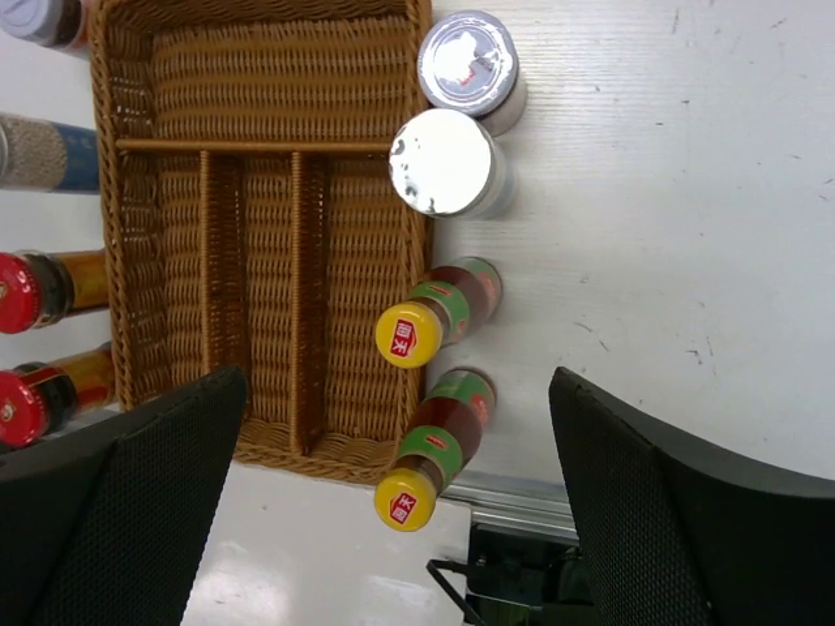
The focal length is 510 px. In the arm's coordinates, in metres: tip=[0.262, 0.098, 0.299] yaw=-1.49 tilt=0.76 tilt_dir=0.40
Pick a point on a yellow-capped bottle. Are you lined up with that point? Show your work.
Yellow-capped bottle: pixel (457, 299)
Spot straight below the gripper: (511, 284)
Gap right in the image ≈ -0.016 m
Gap up in the image ≈ 0.003 m
Image right, in the arm's axes = (cos(yaw), sin(yaw)) = (cos(-1.49), sin(-1.49)) = (0.081, -0.997)
Image up, in the arm's axes = (-sin(yaw), cos(yaw)) = (0.997, 0.081)
Move = gap right · image right + gap up · image up = -0.016 · (0.081, -0.997) + 0.003 · (0.997, 0.081) = (0.002, 0.016) m
Target = tip + move = (0.262, 0.098) + (0.002, 0.016) = (0.264, 0.114) m
Length of the move = √(0.002² + 0.016²) = 0.016 m
Lined up (within 0.02 m)? 0.016 < 0.02, so yes
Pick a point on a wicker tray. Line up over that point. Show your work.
Wicker tray: pixel (262, 235)
Spot straight below the gripper: (511, 284)
Gap right in the image ≈ -0.228 m
Gap up in the image ≈ 0.038 m
Image right, in the arm's axes = (cos(yaw), sin(yaw)) = (cos(-1.49), sin(-1.49)) = (0.081, -0.997)
Image up, in the arm's axes = (-sin(yaw), cos(yaw)) = (0.997, 0.081)
Move = gap right · image right + gap up · image up = -0.228 · (0.081, -0.997) + 0.038 · (0.997, 0.081) = (0.019, 0.230) m
Target = tip + move = (0.262, 0.098) + (0.019, 0.230) = (0.281, 0.328) m
Length of the move = √(0.019² + 0.230²) = 0.231 m
Lined up already (within 0.02 m)? 0.231 ≥ 0.02, so no
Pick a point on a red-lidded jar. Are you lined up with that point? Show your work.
Red-lidded jar: pixel (50, 287)
Spot straight below the gripper: (511, 284)
Gap right in the image ≈ -0.356 m
Gap up in the image ≈ -0.004 m
Image right, in the arm's axes = (cos(yaw), sin(yaw)) = (cos(-1.49), sin(-1.49)) = (0.081, -0.997)
Image up, in the arm's axes = (-sin(yaw), cos(yaw)) = (0.997, 0.081)
Move = gap right · image right + gap up · image up = -0.356 · (0.081, -0.997) + (-0.004) · (0.997, 0.081) = (-0.033, 0.355) m
Target = tip + move = (0.262, 0.098) + (-0.033, 0.355) = (0.229, 0.453) m
Length of the move = √((-0.033)² + 0.355²) = 0.357 m
Lined up (within 0.02 m)? 0.357 ≥ 0.02, so no
